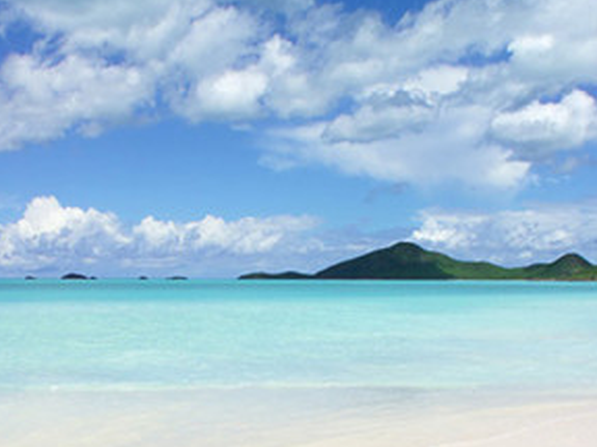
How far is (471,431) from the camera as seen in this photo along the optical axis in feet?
35.4

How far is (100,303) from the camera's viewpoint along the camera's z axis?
6507 centimetres

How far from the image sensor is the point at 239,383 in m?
16.0

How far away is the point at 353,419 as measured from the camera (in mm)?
11910

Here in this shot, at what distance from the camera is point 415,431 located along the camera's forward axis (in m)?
10.8

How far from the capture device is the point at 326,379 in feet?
55.3

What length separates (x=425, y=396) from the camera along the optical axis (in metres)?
14.4

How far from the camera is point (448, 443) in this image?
32.4 feet

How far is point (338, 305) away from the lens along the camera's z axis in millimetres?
66066
